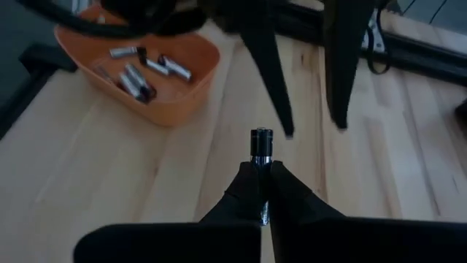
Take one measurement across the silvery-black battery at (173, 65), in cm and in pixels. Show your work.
Physical size ≈ 4.8 cm
Opposite edges: (159, 56), (190, 77)
Apparent size = √((190 - 159)² + (77 - 56)²) = 37 px
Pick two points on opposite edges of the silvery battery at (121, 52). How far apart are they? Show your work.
Physical size ≈ 3.1 cm
Opposite edges: (110, 54), (136, 50)
Apparent size = √((136 - 110)² + (54 - 50)²) = 26 px
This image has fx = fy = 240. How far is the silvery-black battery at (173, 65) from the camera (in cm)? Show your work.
Depth = focal length × physical size / apparent size = 240 × 4.8 / 37 = 31.1 cm
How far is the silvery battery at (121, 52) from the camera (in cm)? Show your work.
Depth = focal length × physical size / apparent size = 240 × 3.1 / 26 = 28.6 cm
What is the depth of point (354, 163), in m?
0.29
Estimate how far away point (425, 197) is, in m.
0.29
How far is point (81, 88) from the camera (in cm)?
27.3
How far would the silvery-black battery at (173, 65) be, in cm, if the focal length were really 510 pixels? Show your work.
Depth = focal length × physical size / apparent size = 510 × 4.8 / 37 = 66.2 cm
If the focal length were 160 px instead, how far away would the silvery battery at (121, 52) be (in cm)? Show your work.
Depth = focal length × physical size / apparent size = 160 × 3.1 / 26 = 19.1 cm
